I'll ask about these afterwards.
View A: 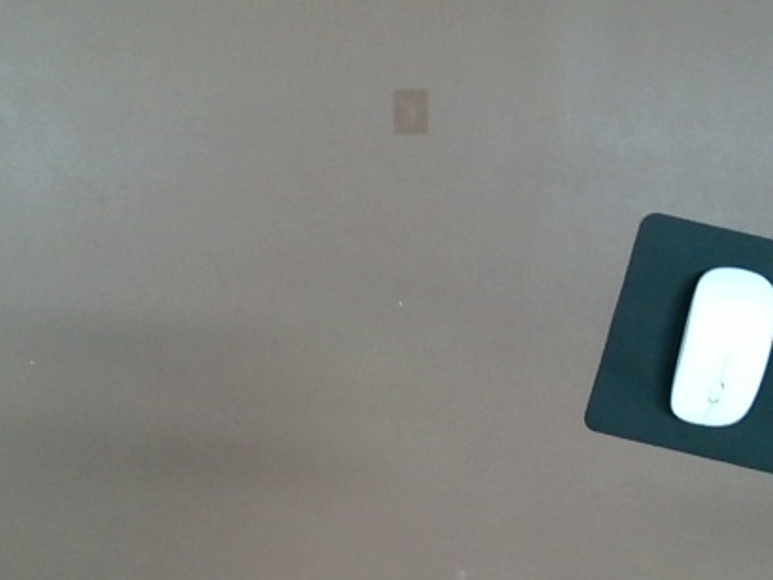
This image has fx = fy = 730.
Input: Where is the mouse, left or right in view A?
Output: right
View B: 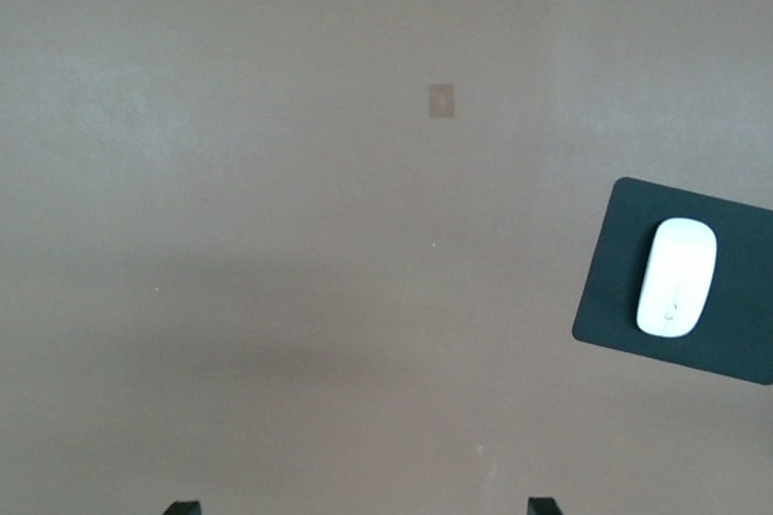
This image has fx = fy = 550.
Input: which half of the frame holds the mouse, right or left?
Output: right
